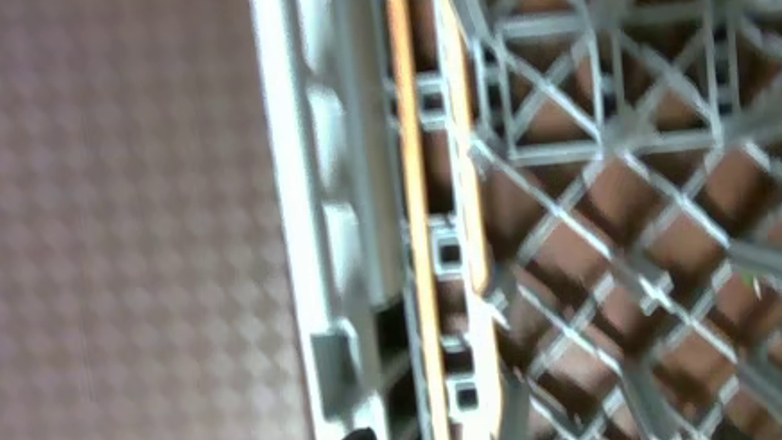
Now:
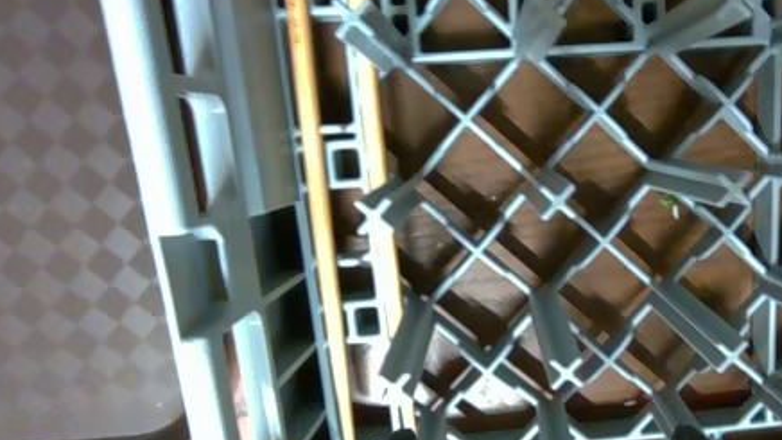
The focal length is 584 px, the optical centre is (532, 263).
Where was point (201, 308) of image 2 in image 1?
[337, 391]
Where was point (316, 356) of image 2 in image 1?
[420, 430]
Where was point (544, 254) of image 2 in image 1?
[629, 329]
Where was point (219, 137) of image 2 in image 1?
[349, 239]
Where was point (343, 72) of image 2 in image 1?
[446, 171]
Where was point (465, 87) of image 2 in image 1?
[555, 178]
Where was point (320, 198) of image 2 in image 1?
[426, 284]
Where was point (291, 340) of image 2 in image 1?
[400, 415]
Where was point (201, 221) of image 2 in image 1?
[337, 315]
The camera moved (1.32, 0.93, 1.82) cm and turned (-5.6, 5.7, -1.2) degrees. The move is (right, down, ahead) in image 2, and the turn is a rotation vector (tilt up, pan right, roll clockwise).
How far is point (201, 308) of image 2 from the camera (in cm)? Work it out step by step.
Match in image 1: (337, 391)
Lens distortion: small
Corrected for the turn = (337, 391) rotated by (5.6, -5.7, 1.2) degrees = (272, 331)
Disparity in x = 272 - 201 = 71 px
Pixels from centre = 272 - 532 = -260 px
Depth = (focal length × move right - pixels from centre × move ahead) / disparity = (584 × 1.32 - (-260) × 1.82) / 71 = (770.88 - (-473.2)) / 71 = 1244.08 / 71 = 17.5 cm
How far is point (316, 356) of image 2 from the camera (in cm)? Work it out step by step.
Match in image 1: (420, 430)
Lens distortion: small
Corrected for the turn = (420, 430) rotated by (5.6, -5.7, 1.2) degrees = (359, 370)
Disparity in x = 359 - 316 = 43 px
Pixels from centre = 359 - 532 = -173 px
Depth = (focal length × move right - pixels from centre × move ahead) / disparity = (584 × 1.32 - (-173) × 1.82) / 43 = (770.88 - (-314.86)) / 43 = 1085.74 / 43 = 25.2 cm
